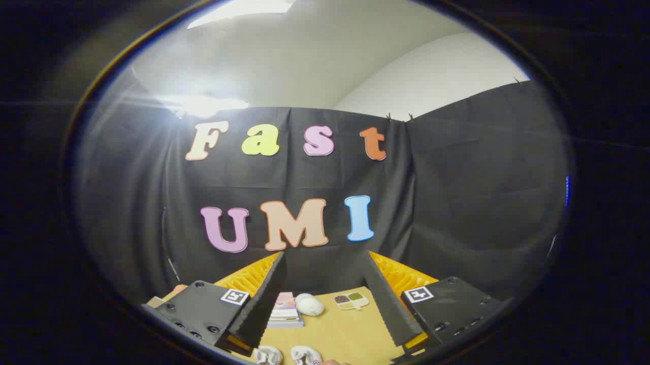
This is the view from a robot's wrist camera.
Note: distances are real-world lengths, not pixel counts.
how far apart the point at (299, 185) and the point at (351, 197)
32 cm.
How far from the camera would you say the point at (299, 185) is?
94 cm.
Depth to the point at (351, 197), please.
100 cm.
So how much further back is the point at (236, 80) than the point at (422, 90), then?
61 cm.
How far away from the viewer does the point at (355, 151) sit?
105 cm.
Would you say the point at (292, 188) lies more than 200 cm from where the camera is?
No.
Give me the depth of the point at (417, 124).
102 cm.
